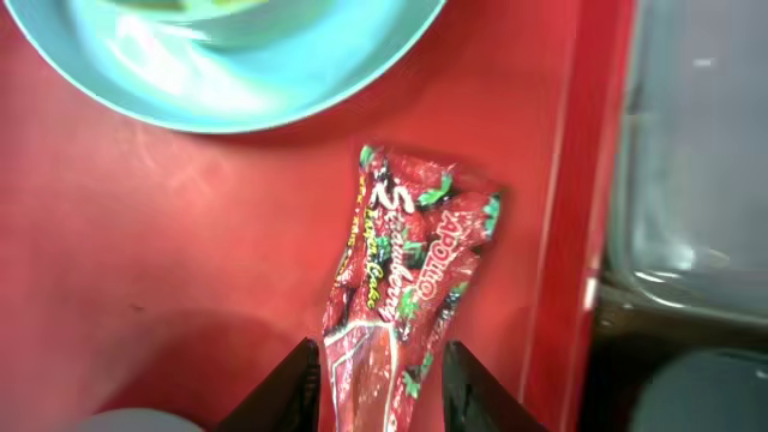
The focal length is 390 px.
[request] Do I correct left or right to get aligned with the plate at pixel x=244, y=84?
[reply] left
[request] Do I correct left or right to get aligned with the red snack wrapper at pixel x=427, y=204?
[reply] right
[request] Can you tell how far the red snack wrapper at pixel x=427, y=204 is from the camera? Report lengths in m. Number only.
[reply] 0.15
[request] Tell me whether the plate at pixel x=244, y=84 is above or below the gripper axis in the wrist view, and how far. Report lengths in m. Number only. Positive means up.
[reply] +0.05
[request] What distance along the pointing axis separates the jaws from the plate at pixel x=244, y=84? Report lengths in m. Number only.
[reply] 0.09
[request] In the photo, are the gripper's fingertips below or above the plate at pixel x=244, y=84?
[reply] below
